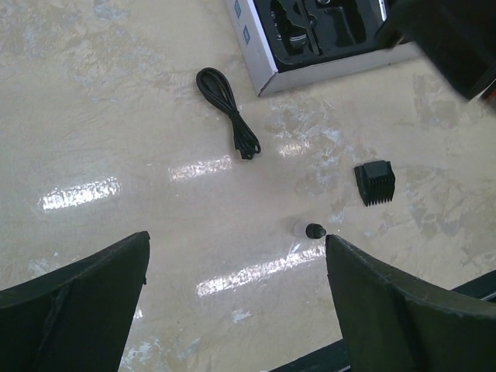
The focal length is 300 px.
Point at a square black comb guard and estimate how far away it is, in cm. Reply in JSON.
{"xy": [375, 184], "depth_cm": 37.1}
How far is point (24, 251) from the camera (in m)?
0.278
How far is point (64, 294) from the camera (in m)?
0.080
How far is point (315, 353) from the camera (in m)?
0.347
